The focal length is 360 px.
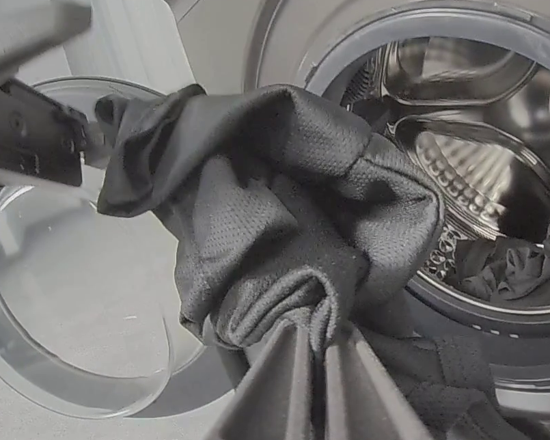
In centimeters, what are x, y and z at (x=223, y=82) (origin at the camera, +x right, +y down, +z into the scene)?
(-5.9, -14.9, 37.1)

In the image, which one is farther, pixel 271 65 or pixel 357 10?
pixel 271 65

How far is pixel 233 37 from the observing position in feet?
1.037

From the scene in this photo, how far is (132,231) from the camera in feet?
1.282

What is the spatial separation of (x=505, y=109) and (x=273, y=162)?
1.451 feet

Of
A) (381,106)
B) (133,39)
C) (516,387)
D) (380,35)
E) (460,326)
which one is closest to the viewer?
(380,35)

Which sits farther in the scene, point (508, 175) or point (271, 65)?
point (508, 175)

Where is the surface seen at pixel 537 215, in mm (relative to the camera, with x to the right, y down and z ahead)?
(397, 12, 465)

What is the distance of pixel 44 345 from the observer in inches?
17.39

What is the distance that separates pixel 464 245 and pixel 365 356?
504 millimetres

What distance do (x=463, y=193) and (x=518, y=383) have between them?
0.374 m

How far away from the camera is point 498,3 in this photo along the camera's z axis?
13.7cm

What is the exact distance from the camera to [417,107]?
528mm

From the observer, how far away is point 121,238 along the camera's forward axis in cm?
39.6

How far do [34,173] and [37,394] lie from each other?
35.9cm

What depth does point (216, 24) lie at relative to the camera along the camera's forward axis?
326 millimetres

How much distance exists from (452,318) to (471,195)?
0.894 feet

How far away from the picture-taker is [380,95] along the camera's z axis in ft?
1.849

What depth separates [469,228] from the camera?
0.551 m

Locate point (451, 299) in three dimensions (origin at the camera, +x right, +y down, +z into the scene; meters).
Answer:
(0.191, 0.095, 0.371)

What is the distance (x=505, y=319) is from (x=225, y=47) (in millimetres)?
402

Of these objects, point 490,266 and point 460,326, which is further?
point 490,266

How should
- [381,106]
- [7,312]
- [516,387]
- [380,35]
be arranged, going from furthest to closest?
[381,106]
[7,312]
[516,387]
[380,35]
